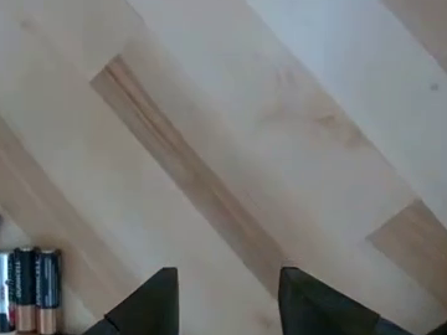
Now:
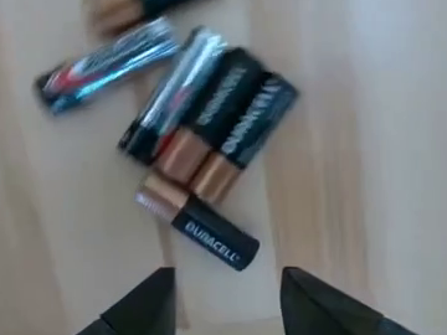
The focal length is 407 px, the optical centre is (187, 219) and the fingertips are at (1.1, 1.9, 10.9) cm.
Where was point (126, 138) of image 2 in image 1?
out of view
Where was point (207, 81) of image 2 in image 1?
[12, 274]
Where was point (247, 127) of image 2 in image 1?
[39, 285]
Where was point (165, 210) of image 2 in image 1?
out of view
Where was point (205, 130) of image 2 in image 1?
[24, 299]
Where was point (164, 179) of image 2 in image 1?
[22, 334]
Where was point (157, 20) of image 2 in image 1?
out of view
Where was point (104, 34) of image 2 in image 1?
out of view
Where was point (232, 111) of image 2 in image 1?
[30, 281]
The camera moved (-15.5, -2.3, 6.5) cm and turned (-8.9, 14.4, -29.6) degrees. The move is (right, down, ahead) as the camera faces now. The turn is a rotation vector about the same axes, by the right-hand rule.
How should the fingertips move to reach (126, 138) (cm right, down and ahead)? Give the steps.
Match in image 1: out of view, so can't triangulate
Estimated depth ≈ 14.1 cm
Right of the camera = (x − centre x) × depth / focal length = (126 − 187) × 14.1 / 407 = -2.1 cm
Down from the camera = (y − centre y) × depth / focal length = (138 − 219) × 14.1 / 407 = -2.8 cm
From the fingertips = (right, down, depth) − fingertips = (-2.1, -2.8, 14.1) − (1.1, 1.9, 10.9) = (-3.2, -4.7, 3.2) cm
Between the fingers? no
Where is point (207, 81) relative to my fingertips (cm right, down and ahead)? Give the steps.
Match in image 1: (12, 274)
Lens distortion: small
Without the rotation = (12, 274) rotated by (8.9, -14.4, 29.6) degrees = (-113, 78)
Disparity in x = -113 − 207 = -320 px
Pixels from centre = -113 − 187 = -300 px
Depth = (focal length × move right − pixels from centre × move ahead) / disparity = (407 × (-15.5) − (-300) × 6.5) / (-320) = (-6308.5 − (-1950)) / (-320) = -4358.5 / (-320) = 13.6 cm
Right of the camera = (x − centre x) × depth / focal length = (207 − 187) × 13.6 / 407 = 0.7 cm
Down from the camera = (y − centre y) × depth / focal length = (81 − 219) × 13.6 / 407 = -4.6 cm
From the fingertips = (right, down, depth) − fingertips = (0.7, -4.6, 13.6) − (1.1, 1.9, 10.9) = (-0.4, -6.5, 2.7) cm
Between the fingers? no
